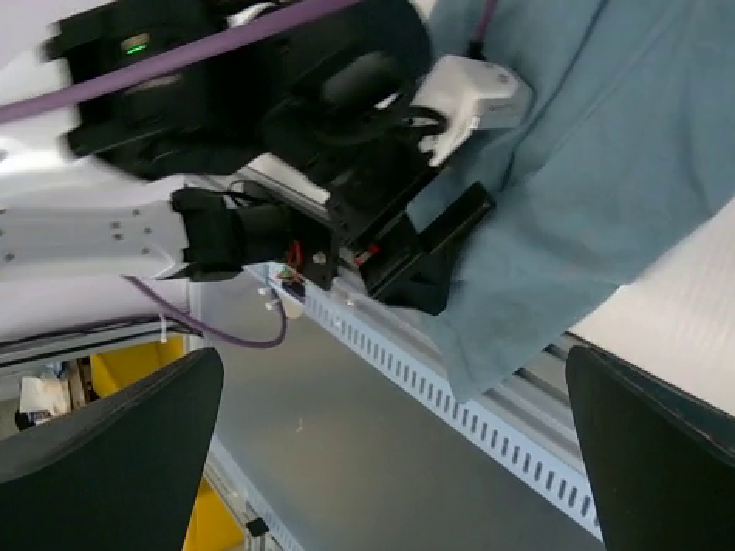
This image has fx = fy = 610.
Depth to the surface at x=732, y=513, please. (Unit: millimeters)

74 millimeters from the camera.

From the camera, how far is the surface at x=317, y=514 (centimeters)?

73.8 centimeters or so.

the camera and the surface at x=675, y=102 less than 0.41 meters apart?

yes

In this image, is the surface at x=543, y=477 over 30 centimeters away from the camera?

yes

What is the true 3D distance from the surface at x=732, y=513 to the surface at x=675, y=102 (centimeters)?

Roughly 29.3 centimeters in a straight line.

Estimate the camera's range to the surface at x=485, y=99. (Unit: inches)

Roughly 13.7 inches.

